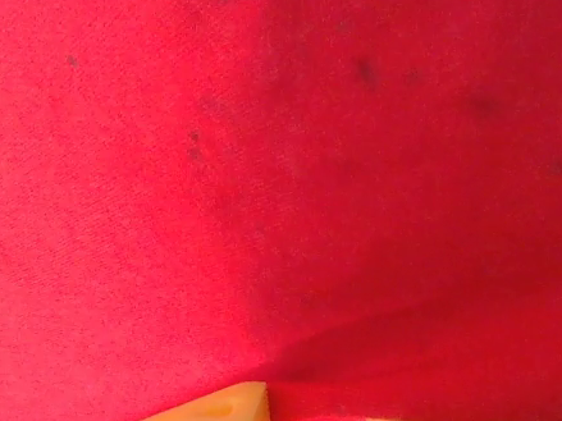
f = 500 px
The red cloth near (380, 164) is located 1.9 in from the end effector's fingertips.
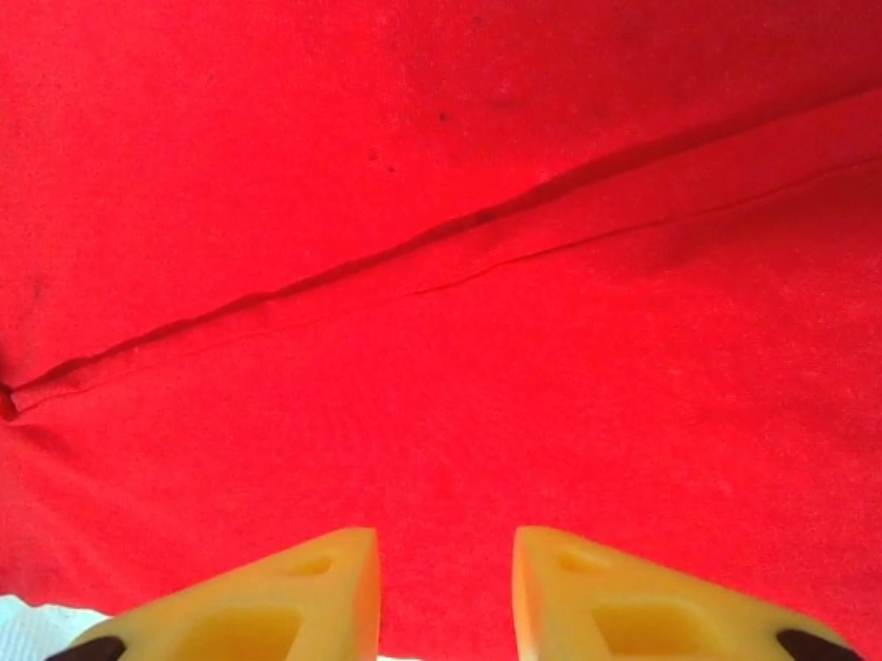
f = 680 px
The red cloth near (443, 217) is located 3.1 in from the end effector's fingertips.
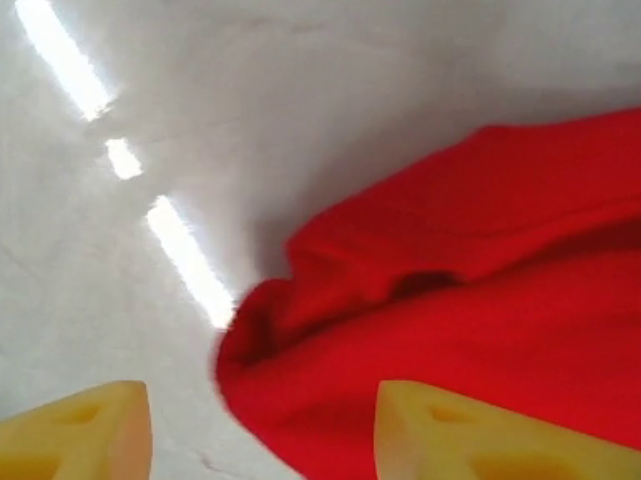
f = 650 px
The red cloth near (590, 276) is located 2.7 in from the end effector's fingertips.
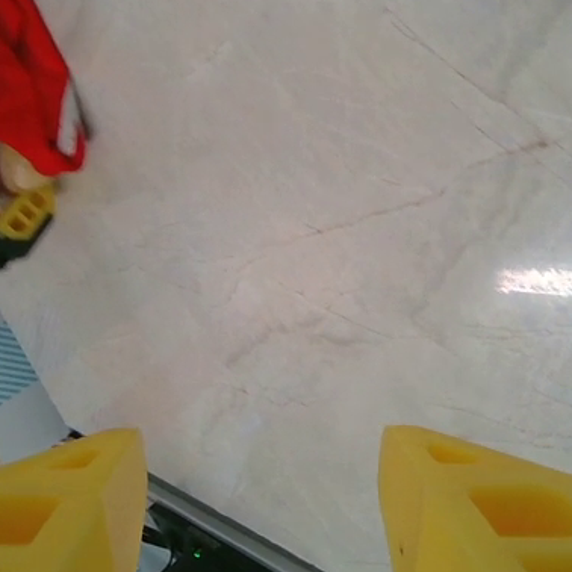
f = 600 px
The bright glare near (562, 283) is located 4.8 in from the end effector's fingertips.
